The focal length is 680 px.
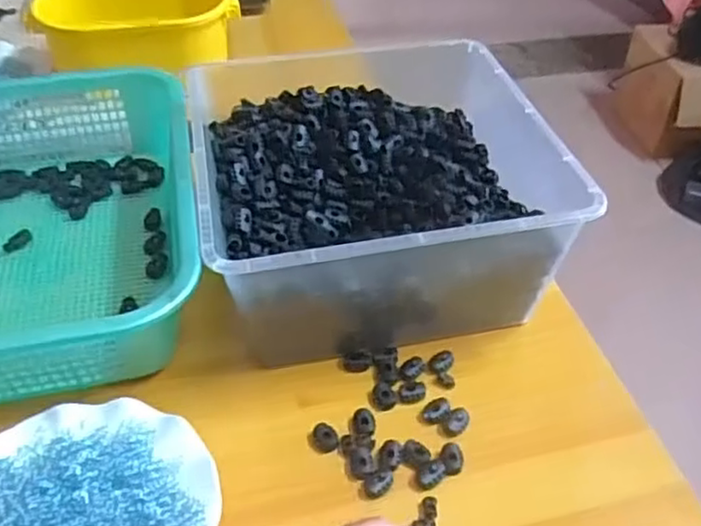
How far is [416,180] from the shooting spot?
2.103 ft

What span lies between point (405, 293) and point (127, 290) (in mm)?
259

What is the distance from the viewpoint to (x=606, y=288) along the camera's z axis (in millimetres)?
1831

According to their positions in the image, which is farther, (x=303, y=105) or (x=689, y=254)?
(x=689, y=254)

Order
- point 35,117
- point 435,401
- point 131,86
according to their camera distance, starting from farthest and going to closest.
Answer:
1. point 35,117
2. point 131,86
3. point 435,401

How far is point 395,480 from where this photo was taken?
0.489m

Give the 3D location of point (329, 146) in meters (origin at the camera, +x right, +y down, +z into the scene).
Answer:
(-0.020, -0.110, 0.642)

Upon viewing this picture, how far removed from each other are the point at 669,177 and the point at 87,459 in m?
1.458

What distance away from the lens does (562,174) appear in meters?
0.546

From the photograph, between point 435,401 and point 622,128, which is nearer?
point 435,401

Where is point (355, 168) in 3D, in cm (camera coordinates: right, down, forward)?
(0.5, -8.9, 64.0)

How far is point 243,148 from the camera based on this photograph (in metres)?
0.615

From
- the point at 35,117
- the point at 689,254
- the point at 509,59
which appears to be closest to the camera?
the point at 35,117

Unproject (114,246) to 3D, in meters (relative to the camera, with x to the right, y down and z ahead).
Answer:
(-0.228, -0.016, 0.669)

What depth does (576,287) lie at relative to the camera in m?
1.879

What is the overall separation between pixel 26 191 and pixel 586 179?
567mm

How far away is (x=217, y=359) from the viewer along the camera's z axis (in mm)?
585

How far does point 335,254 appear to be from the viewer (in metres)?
0.467

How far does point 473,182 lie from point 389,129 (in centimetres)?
9.8

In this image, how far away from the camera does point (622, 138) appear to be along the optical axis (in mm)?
1745

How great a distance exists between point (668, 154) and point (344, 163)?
1.207 meters

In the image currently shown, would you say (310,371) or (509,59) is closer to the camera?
(310,371)

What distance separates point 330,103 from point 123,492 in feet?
1.287
